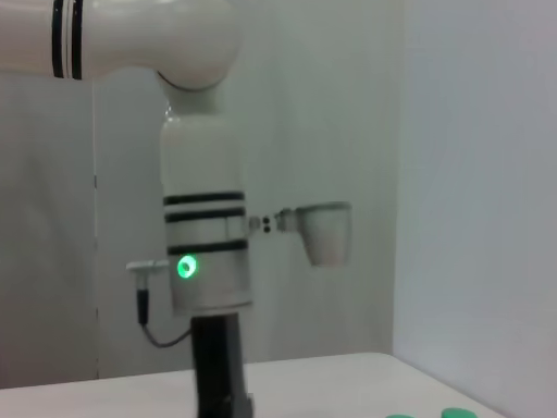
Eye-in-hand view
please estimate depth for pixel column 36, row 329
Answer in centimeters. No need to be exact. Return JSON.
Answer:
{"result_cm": 179}
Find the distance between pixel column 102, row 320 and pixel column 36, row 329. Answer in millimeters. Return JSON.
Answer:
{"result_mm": 170}
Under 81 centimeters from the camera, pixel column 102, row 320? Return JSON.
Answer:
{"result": false}
